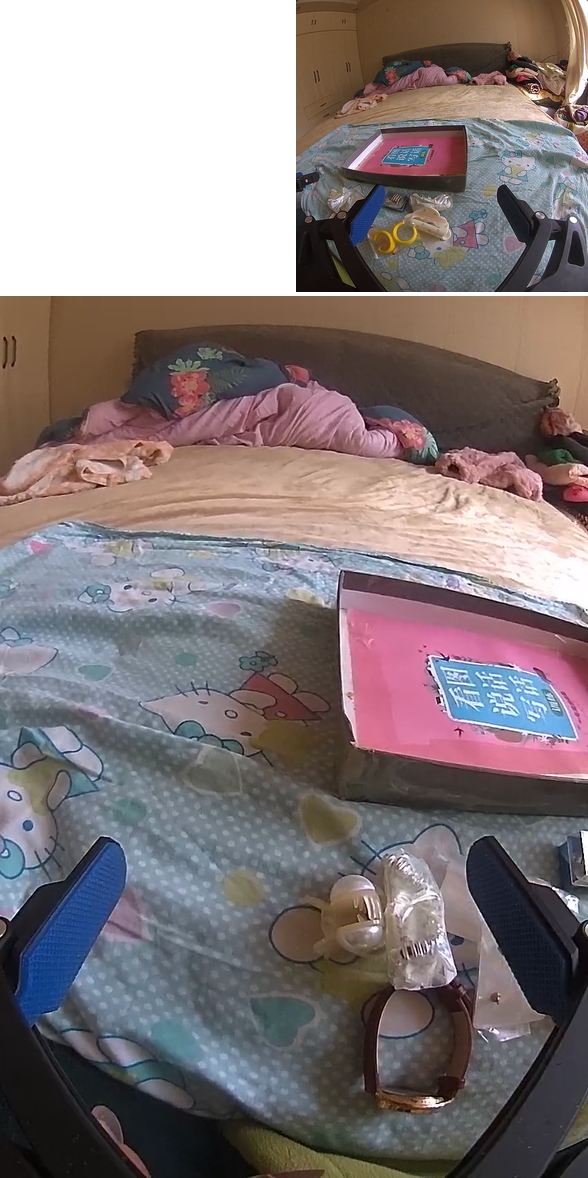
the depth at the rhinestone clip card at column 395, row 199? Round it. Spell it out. nine inches
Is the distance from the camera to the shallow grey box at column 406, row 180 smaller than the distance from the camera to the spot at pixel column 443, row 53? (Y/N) Y
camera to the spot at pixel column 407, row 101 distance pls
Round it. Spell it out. thirty-eight inches
